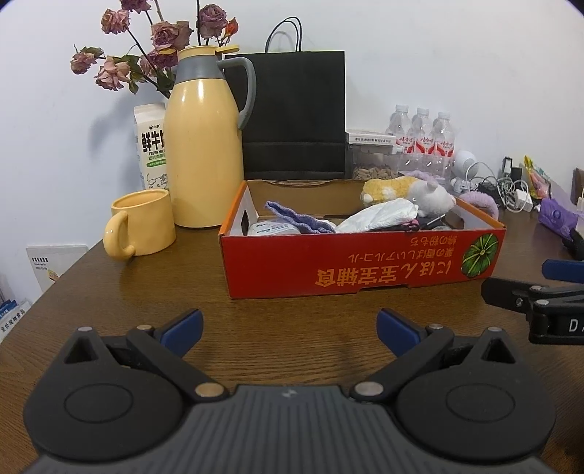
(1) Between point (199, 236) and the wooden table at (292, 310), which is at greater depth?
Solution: My answer is point (199, 236).
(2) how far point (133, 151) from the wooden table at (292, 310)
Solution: About 26.2 inches apart.
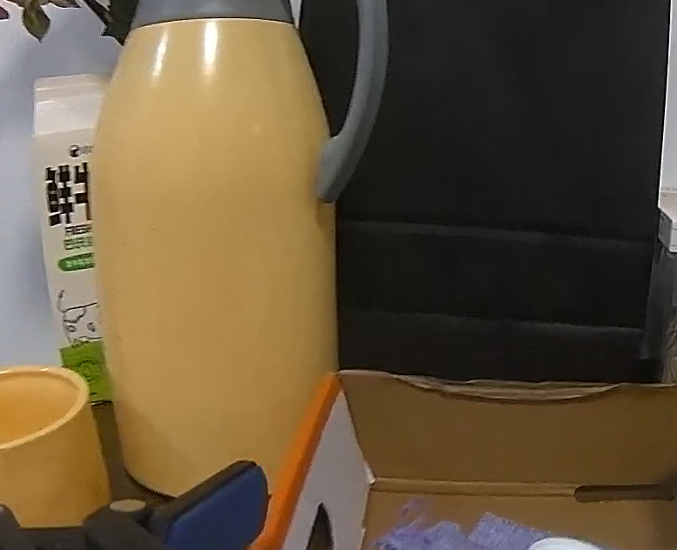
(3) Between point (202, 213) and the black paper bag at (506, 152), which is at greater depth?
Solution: My answer is the black paper bag at (506, 152).
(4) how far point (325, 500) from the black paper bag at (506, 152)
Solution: About 10.4 inches apart.
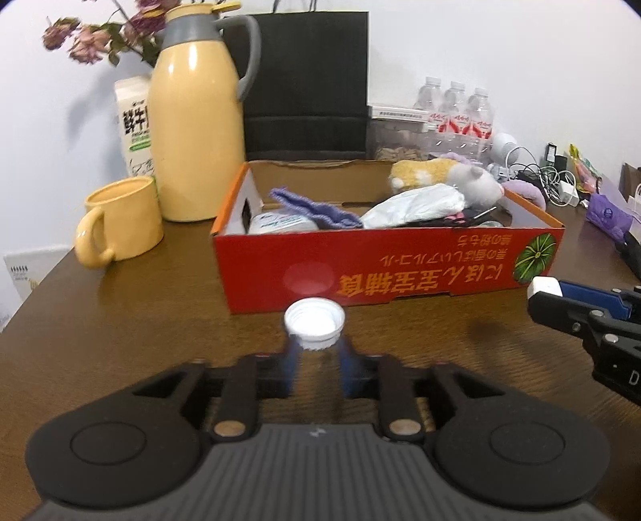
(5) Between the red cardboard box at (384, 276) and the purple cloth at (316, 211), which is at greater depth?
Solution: My answer is the purple cloth.
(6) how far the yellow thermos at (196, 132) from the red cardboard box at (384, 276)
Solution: About 11.5 inches apart.
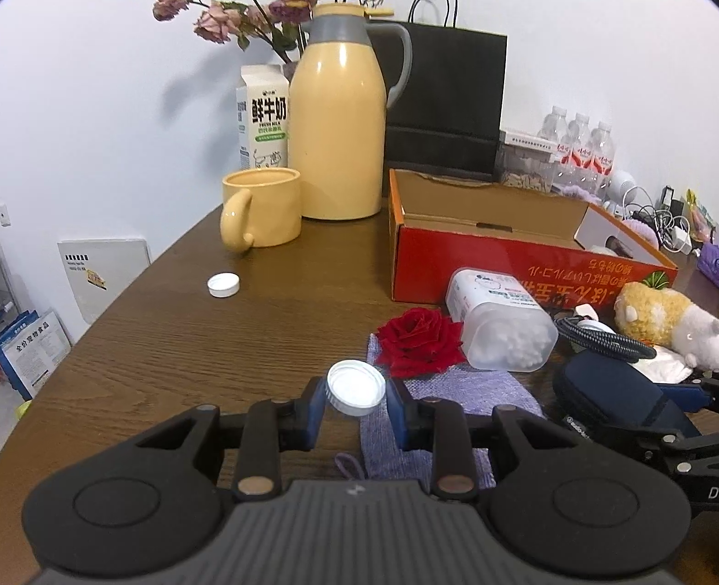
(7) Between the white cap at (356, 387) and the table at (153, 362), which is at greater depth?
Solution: My answer is the table.
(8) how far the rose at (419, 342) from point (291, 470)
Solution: About 4.3 inches apart.
